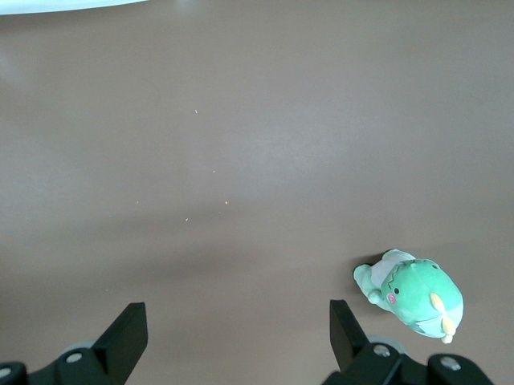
### Project the fingertip-to-toy at (x=411, y=288) vector onto the approach axis: how long is it (metres)? Digits only.
0.264

### The toy at (x=411, y=288), relative to the gripper: left side or right side?
right

